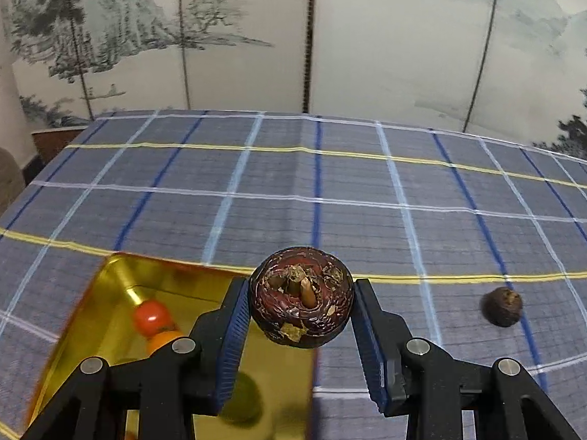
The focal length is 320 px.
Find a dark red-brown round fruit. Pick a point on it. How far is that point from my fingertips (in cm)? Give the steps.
Where the fingertips would meet: pixel (298, 286), depth: about 13.1 cm
Dark red-brown round fruit: pixel (302, 290), depth: about 10.1 cm
Ahead = object depth - fingertip depth = 10.1 - 13.1 = -3.0 cm
Right of the fingertips: about 0.1 cm
Down from the fingertips: about -0.6 cm
Total distance = sqrt(ahead^2 + right^2 + down^2) = sqrt((-3.0)^2 + 0.1^2 + (-0.6)^2) = 3.1 cm
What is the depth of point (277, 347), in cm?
22.7
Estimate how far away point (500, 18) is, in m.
0.63
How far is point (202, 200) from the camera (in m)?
0.36
